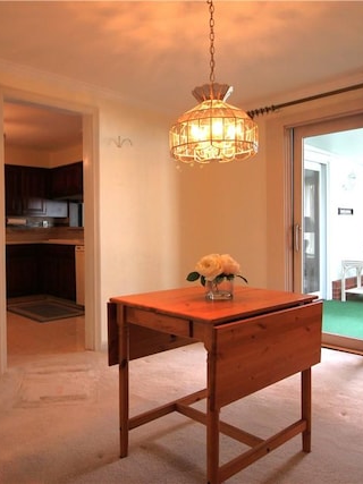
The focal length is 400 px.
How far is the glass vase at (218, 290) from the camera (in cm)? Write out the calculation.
Opposite edges: (206, 289), (233, 289)
Actual size: about 12.7 cm
Size in the image = 233 - 206 = 27 px
Distance from the camera = focal length * actual size / size in the image = 400 * 12.7 / 27 = 188.1 cm
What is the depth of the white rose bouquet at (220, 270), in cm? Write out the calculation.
Opposite edges: (186, 280), (245, 276)
Actual size: about 26.2 cm
Size in the image = sqrt((245 - 186)^2 + (280 - 276)^2) = 59 px
Distance from the camera = focal length * actual size / size in the image = 400 * 26.2 / 59 = 177.6 cm
